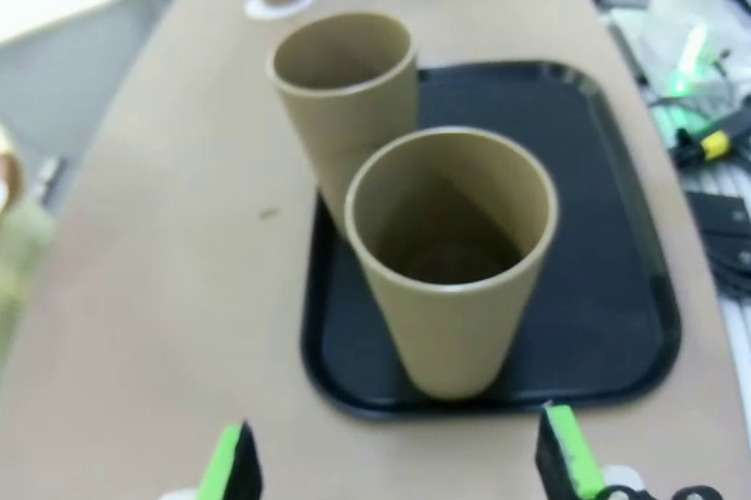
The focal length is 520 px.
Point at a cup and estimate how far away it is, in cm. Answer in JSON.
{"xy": [454, 207], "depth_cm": 26.8}
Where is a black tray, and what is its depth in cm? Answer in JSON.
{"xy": [598, 340], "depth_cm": 31.5}
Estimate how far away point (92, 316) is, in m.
0.401
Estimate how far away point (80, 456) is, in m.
0.331
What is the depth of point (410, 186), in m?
0.246
